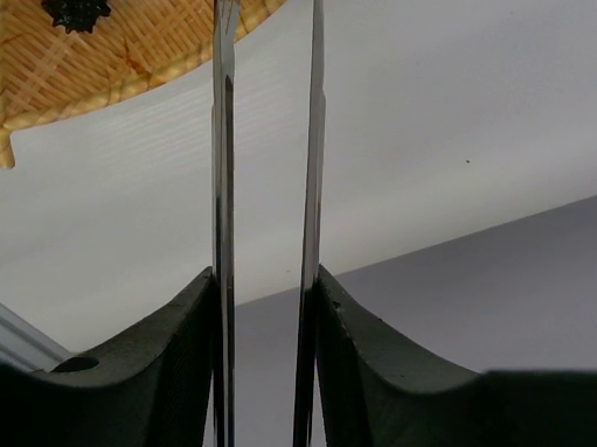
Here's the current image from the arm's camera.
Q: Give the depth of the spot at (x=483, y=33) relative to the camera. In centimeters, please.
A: The camera is 26.2 cm from the spot at (x=483, y=33).
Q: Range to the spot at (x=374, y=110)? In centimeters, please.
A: Close to 28.8 cm.
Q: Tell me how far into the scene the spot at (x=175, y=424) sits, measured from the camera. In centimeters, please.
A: About 8.0 cm from the camera.
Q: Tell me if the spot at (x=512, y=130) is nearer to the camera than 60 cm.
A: yes
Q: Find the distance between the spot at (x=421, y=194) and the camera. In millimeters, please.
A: Around 350 mm.
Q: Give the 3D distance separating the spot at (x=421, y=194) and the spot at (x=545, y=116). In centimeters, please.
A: My estimate is 9.7 cm.
